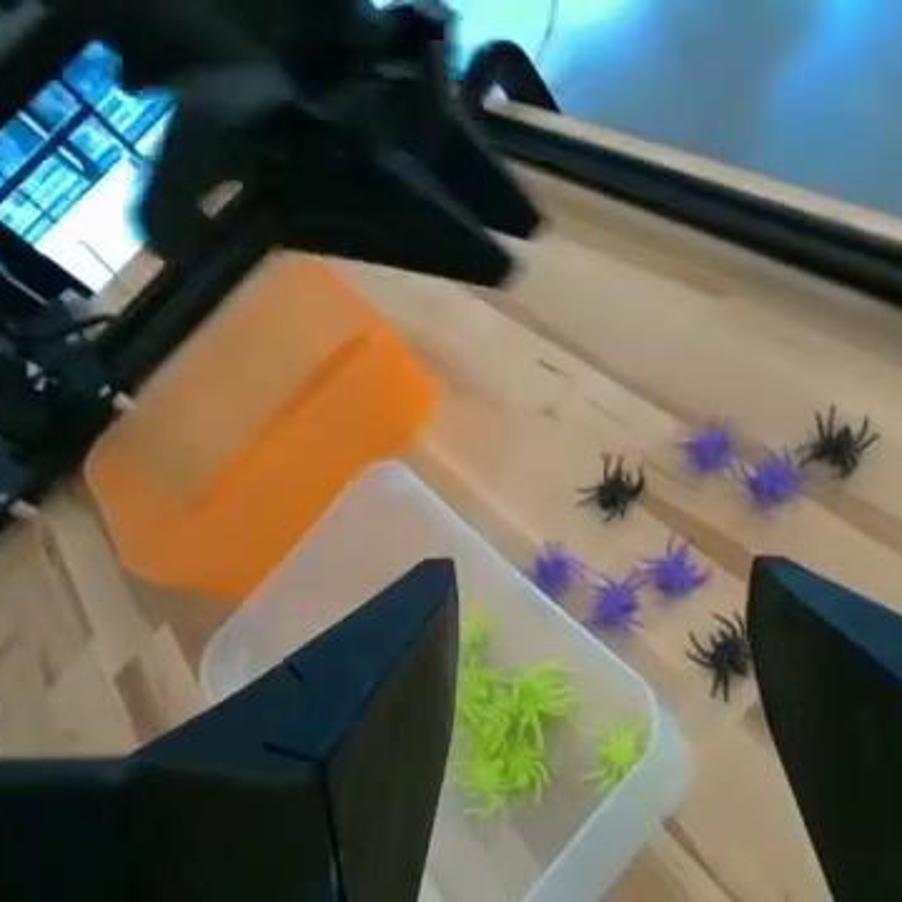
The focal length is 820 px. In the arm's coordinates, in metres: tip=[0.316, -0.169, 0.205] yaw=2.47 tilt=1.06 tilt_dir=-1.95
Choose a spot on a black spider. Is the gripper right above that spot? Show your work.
Black spider: at (727, 655)
Spot straight below the gripper: (874, 855)
Gap right in the picture ≈ -0.038 m
Gap up in the picture ≈ 0.075 m
Picture right, in the arm's axes = (cos(yaw), sin(yaw)) = (cos(2.47), sin(2.47)) = (-0.783, 0.622)
Picture up, in the arm's axes = (-sin(yaw), cos(yaw)) = (-0.622, -0.783)
Move = gap right × picture right + gap up × picture up = -0.038 × (-0.783, 0.622) + 0.075 × (-0.622, -0.783) = (-0.017, -0.082) m
Target = tip + move = (0.316, -0.169) + (-0.017, -0.082) = (0.299, -0.251) m
Length of the move = √((-0.017)² + (-0.082)²) = 0.084 m
Lined up (within 0.02 m)? 0.084 ≥ 0.02, so no
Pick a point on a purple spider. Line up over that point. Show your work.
Purple spider: at (670, 572)
Spot straight below the gripper: (874, 855)
Gap right in the picture ≈ -0.057 m
Gap up in the picture ≈ 0.115 m
Picture right, in the arm's axes = (cos(yaw), sin(yaw)) = (cos(2.47), sin(2.47)) = (-0.783, 0.622)
Picture up, in the arm's axes = (-sin(yaw), cos(yaw)) = (-0.622, -0.783)
Move = gap right × picture right + gap up × picture up = -0.057 × (-0.783, 0.622) + 0.115 × (-0.622, -0.783) = (-0.027, -0.125) m
Target = tip + move = (0.316, -0.169) + (-0.027, -0.125) = (0.289, -0.294) m
Length of the move = √((-0.027)² + (-0.125)²) = 0.128 m
Lined up before the move (within 0.02 m)? 0.128 ≥ 0.02, so no
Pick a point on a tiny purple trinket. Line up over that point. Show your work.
Tiny purple trinket: at (615, 602)
Spot straight below the gripper: (874, 855)
Gap right in the picture ≈ -0.083 m
Gap up in the picture ≈ 0.106 m
Picture right, in the arm's axes = (cos(yaw), sin(yaw)) = (cos(2.47), sin(2.47)) = (-0.783, 0.622)
Picture up, in the arm's axes = (-sin(yaw), cos(yaw)) = (-0.622, -0.783)
Move = gap right × picture right + gap up × picture up = -0.083 × (-0.783, 0.622) + 0.106 × (-0.622, -0.783) = (-0.001, -0.135) m
Target = tip + move = (0.316, -0.169) + (-0.001, -0.135) = (0.315, -0.304) m
Length of the move = √((-0.001)² + (-0.135)²) = 0.135 m
Lined up before the move (within 0.02 m)? 0.135 ≥ 0.02, so no
